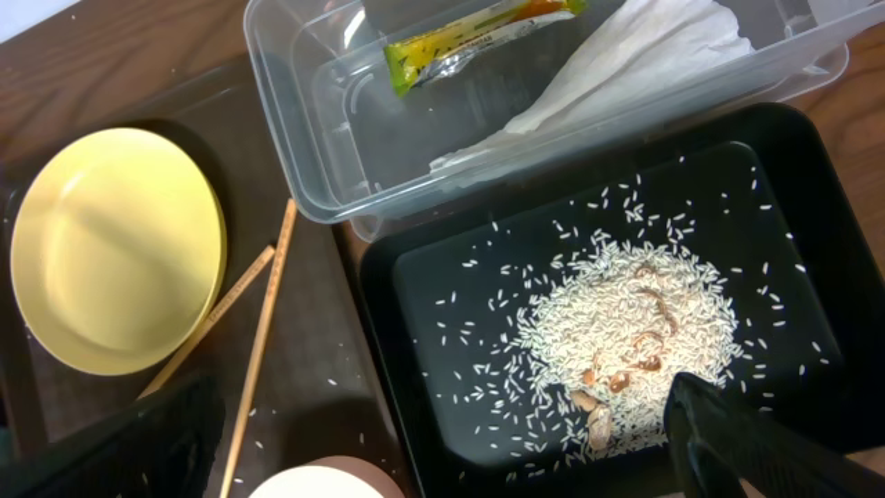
Planning a pinch grasp on the plate seen at x=118, y=257: how wide is it? Answer in millimeters. Answer: 184 mm or so.
Pick the nearer of the plate seen at x=118, y=257 and the tray seen at x=757, y=145. Answer: That's the tray.
How far is the wooden chopstick seen at x=286, y=227 from where the picture was taken? Answer in millimeters. Answer: Close to 332 mm.
Work out how far the plate seen at x=118, y=257 is from the tray seen at x=757, y=145. Answer in millimeters. Answer: Straight line: 468 mm.
Estimate the camera's range to the white napkin seen at x=665, y=39. Answer in millimeters. Answer: Depth: 277 mm.
